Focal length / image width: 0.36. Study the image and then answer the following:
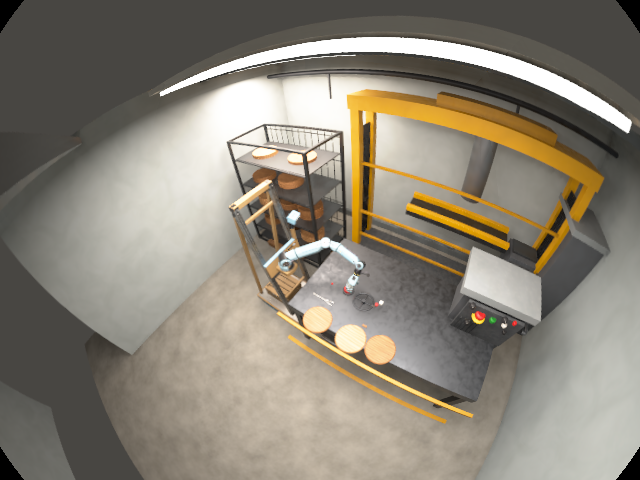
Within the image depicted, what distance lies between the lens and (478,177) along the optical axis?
1785 millimetres

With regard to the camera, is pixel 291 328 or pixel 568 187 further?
pixel 291 328

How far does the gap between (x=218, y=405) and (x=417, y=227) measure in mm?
3835

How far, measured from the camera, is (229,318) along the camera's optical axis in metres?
2.94

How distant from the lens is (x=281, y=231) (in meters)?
3.61

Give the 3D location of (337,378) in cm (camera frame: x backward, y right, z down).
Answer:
(-228.0, 19.9, 157.3)

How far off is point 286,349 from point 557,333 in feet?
10.62

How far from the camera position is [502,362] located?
2.00m

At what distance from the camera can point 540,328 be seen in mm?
1763

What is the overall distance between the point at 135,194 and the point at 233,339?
2213mm

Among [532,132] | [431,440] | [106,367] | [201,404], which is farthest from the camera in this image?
[106,367]

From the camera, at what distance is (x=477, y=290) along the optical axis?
1373mm

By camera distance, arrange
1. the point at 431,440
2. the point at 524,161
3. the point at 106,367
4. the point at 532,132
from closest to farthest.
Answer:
the point at 532,132, the point at 431,440, the point at 524,161, the point at 106,367

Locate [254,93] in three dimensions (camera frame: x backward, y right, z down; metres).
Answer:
(-2.845, -0.975, -2.181)

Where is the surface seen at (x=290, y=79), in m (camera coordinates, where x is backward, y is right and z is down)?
(-3.025, -0.470, -2.559)

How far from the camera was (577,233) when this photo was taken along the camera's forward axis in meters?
1.09

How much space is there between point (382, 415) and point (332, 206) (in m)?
2.79

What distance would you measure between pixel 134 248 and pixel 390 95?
341.7 centimetres

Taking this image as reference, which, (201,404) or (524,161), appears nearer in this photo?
(524,161)

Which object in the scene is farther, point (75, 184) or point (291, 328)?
point (291, 328)

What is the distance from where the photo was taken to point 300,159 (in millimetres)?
2587

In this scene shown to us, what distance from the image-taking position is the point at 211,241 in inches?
130.12

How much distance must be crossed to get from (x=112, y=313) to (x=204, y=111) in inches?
116.99
